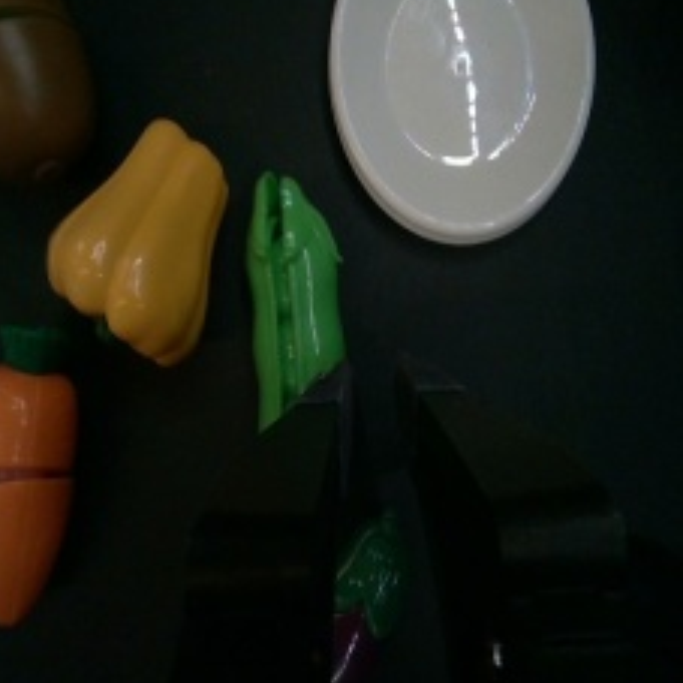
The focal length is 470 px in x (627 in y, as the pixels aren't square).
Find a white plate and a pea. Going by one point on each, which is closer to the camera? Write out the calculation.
White plate: pixel (476, 85), depth ≈ 19.0 cm
Pea: pixel (287, 296), depth ≈ 16.5 cm
Compare the depths: 16.5 < 19.0
Answer: pea
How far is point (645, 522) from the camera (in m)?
0.190
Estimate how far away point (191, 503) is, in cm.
18.6
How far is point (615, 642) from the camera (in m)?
0.066
